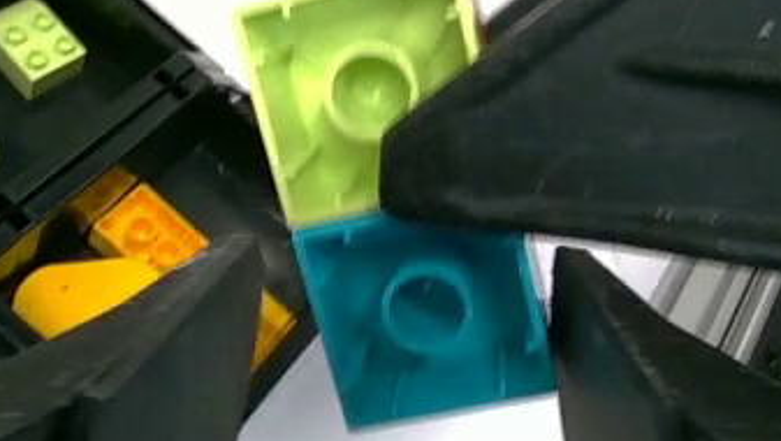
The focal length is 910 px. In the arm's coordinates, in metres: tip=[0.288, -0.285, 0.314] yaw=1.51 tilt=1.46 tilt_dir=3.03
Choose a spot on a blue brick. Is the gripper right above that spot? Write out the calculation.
Blue brick: at (425, 326)
Spot straight below the gripper: (398, 265)
Offset right in the picture ≈ -0.002 m
Offset up in the picture ≈ -0.016 m
Picture right, in the arm's axes = (cos(yaw), sin(yaw)) = (cos(1.51), sin(1.51)) = (0.061, 0.998)
Picture up, in the arm's axes = (-sin(yaw), cos(yaw)) = (-0.998, 0.061)
Move = offset right · picture right + offset up · picture up = -0.002 · (0.061, 0.998) + (-0.016) · (-0.998, 0.061) = (0.016, -0.003) m
Goal = tip + move = (0.288, -0.285) + (0.016, -0.003) = (0.304, -0.288) m
Distance to move = √(0.016² + (-0.003)²) = 0.016 m
Lined up (within 0.02 m)? 0.016 < 0.02, so yes
